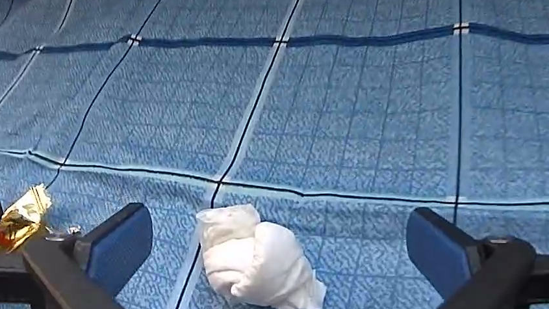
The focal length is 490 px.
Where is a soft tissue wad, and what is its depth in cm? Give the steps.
Position in the image: (255, 263)
Edges: (248, 303), (269, 222)
Size in pixels = √((269 - 248)² + (303 - 222)²) = 84 px
Physical size ≈ 3.2 cm
Distance from the camera = focal length × physical size / size in pixels = 490 × 3.2 / 84 = 18.7 cm
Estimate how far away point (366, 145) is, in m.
0.227
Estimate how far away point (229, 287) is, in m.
0.173
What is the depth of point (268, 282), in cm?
16.9
